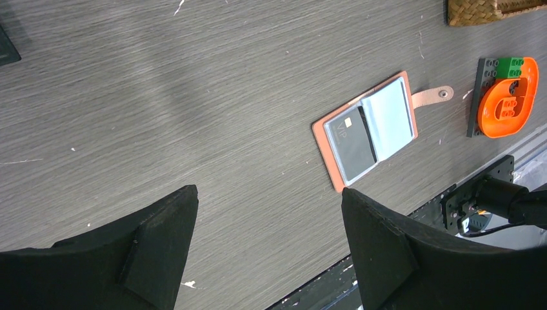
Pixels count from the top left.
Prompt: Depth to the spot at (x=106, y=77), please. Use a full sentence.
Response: The z-distance from the camera to the spot at (x=106, y=77) is 24 centimeters.

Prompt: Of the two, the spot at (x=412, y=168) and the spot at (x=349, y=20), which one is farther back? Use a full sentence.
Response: Comparing the spot at (x=349, y=20) and the spot at (x=412, y=168), the more distant object is the spot at (x=412, y=168).

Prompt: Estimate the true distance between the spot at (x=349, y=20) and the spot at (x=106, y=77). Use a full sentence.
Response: Going straight from the spot at (x=349, y=20) to the spot at (x=106, y=77) covers 27 centimeters.

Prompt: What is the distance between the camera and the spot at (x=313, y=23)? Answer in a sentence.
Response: The distance from the camera to the spot at (x=313, y=23) comes out to 31 centimeters.

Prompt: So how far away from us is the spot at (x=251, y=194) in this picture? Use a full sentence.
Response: Relative to the camera, the spot at (x=251, y=194) sits at a depth of 33 centimeters.

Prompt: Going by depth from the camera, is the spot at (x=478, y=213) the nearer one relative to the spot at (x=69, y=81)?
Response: No.

